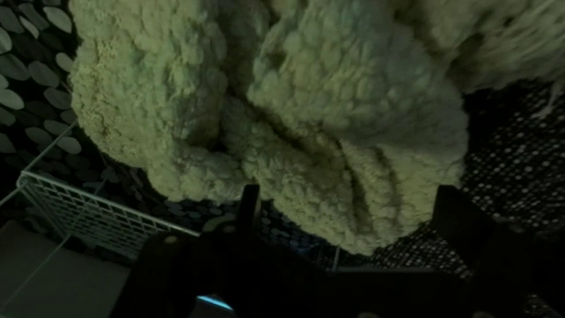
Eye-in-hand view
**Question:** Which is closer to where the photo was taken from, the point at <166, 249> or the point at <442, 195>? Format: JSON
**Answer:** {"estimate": "point at <166, 249>"}

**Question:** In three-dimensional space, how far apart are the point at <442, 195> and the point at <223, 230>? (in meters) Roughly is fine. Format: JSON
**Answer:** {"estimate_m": 0.10}

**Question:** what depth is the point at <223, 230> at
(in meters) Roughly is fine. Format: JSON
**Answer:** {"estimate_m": 0.11}

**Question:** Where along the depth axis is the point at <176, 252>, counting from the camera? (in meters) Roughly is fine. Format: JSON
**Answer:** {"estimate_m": 0.10}

